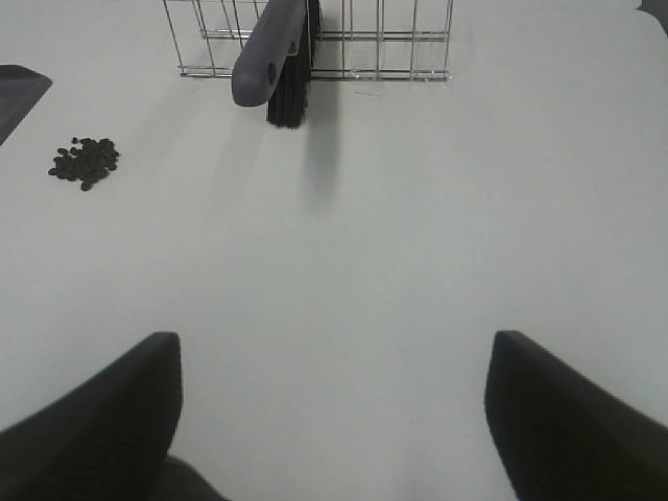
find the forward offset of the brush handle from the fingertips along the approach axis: roughly 27.2 cm
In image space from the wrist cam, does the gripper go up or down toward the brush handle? up
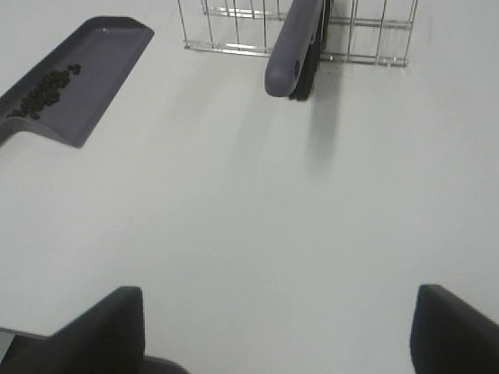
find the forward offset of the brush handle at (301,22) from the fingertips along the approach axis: roughly 34.7 cm
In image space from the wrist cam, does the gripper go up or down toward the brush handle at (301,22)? up
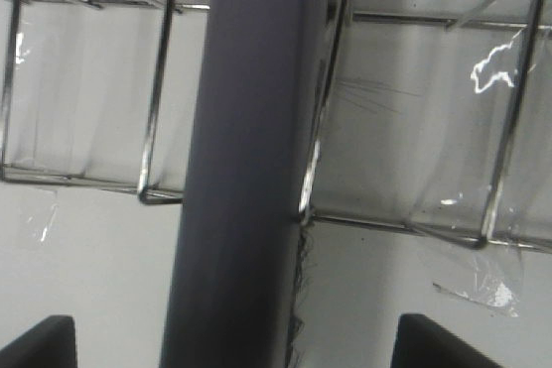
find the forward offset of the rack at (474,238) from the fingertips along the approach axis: roughly 7.5 cm
